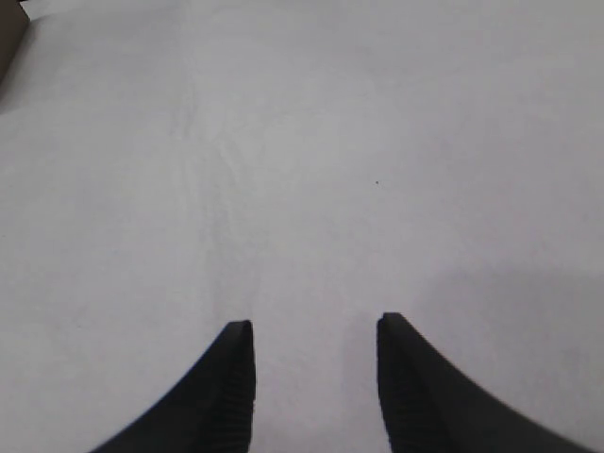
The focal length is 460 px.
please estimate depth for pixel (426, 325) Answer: Somewhere near 20.4 cm.
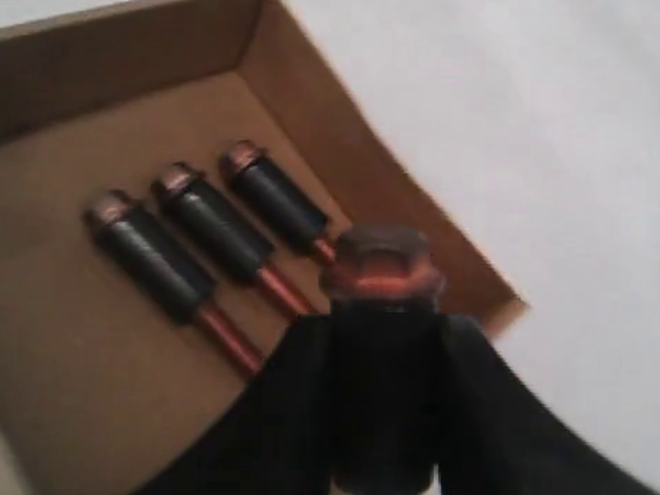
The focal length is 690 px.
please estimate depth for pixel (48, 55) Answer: Somewhere near 19.5 cm.
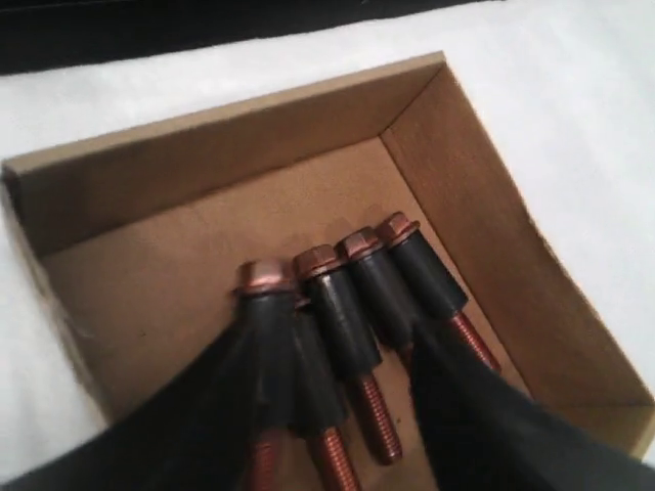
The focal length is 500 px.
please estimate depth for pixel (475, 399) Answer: Somewhere near 7.8 cm.
